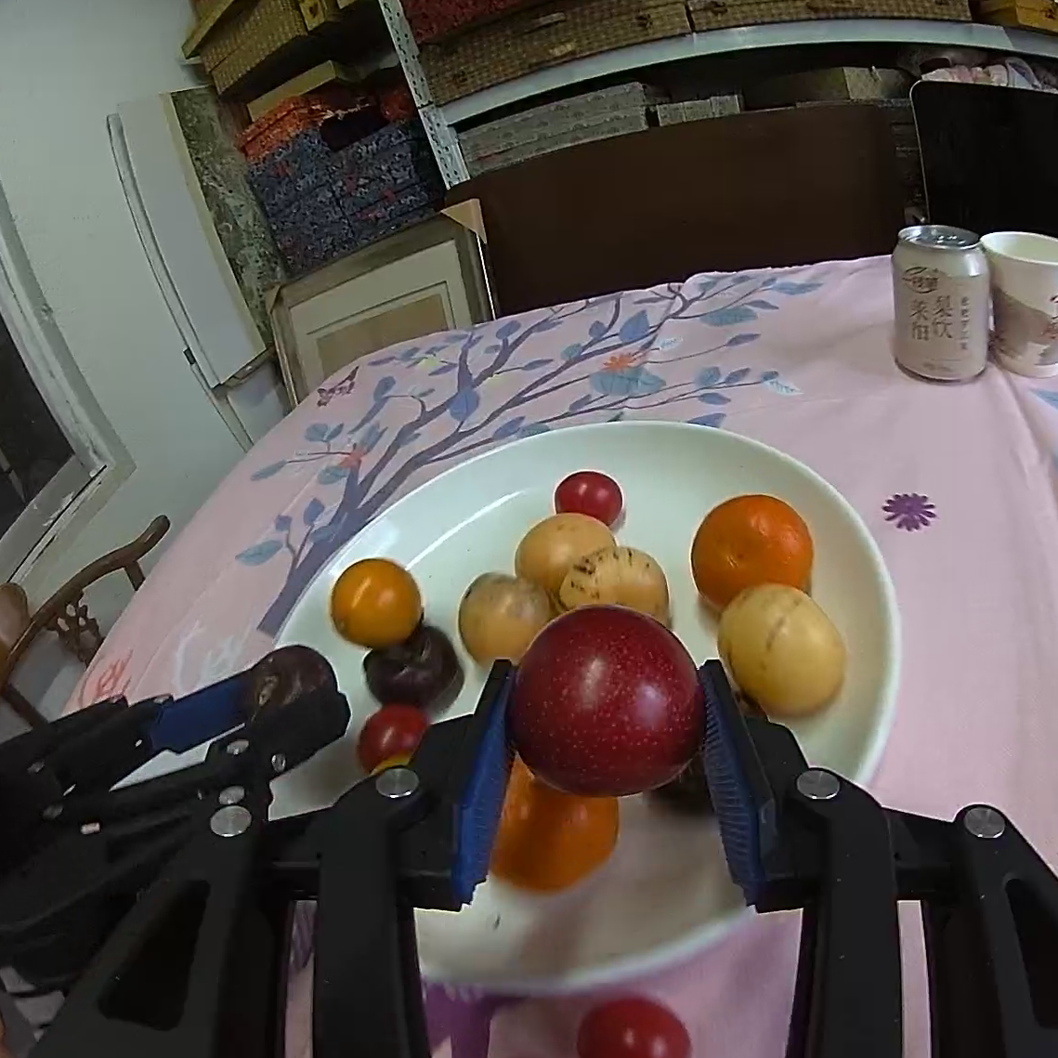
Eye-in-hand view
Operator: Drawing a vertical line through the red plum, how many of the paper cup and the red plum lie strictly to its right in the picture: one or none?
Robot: one
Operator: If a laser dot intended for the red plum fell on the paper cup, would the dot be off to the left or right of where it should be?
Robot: right
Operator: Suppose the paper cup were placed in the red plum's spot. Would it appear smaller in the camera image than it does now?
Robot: no
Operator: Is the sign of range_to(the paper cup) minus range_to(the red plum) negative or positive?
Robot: positive
